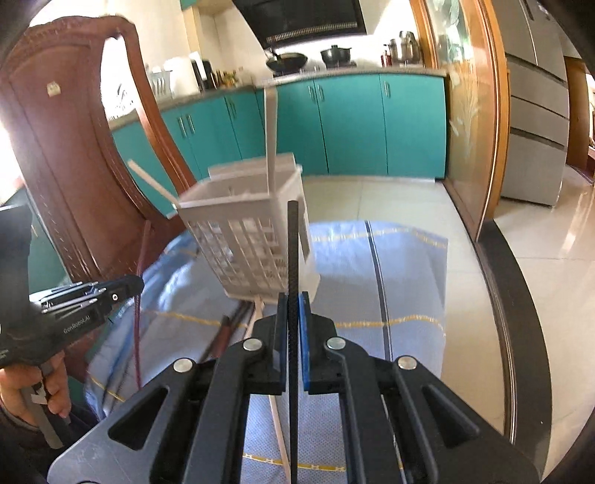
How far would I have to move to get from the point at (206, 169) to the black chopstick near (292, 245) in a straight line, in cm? 105.1 cm
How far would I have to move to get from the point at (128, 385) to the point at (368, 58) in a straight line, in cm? 211.8 cm
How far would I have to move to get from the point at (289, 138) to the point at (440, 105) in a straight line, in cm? 105.3 cm
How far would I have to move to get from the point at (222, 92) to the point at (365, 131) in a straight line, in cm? 90.4 cm
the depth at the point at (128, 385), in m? 0.202 m
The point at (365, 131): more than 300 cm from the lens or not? no
